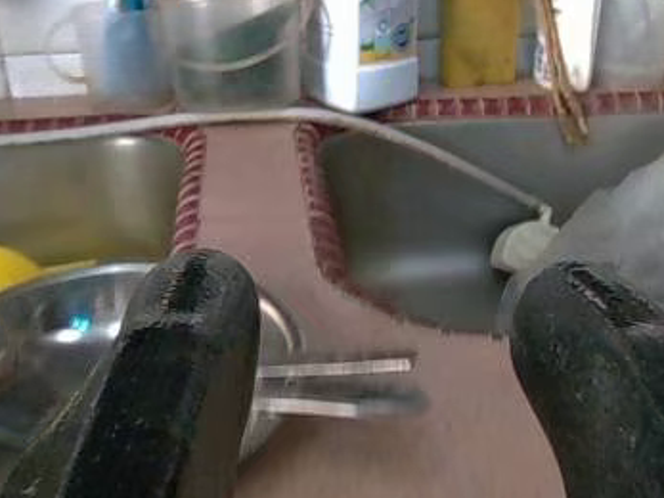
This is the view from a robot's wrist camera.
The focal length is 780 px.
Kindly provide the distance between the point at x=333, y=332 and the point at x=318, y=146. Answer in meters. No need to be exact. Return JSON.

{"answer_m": 0.27}

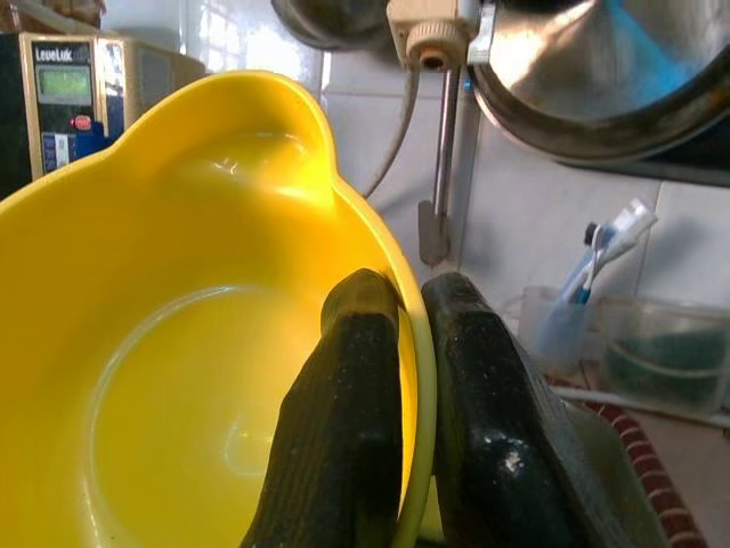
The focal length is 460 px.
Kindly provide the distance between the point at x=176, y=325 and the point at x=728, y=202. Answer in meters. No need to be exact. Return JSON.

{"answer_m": 0.52}

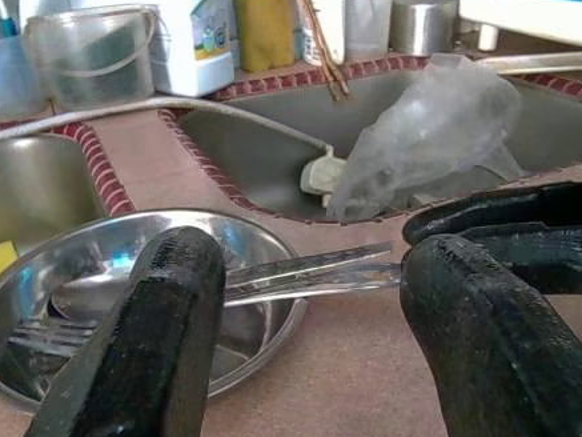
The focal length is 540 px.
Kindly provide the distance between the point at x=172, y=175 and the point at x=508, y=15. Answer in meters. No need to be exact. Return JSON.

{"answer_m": 0.45}

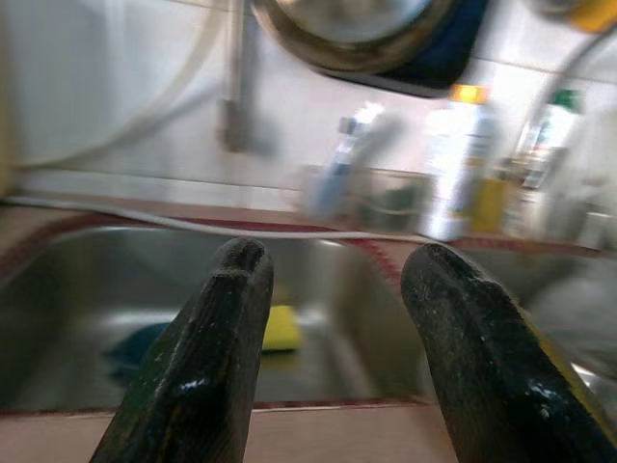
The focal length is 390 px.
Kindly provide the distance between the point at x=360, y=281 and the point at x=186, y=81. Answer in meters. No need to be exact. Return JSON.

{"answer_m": 0.36}

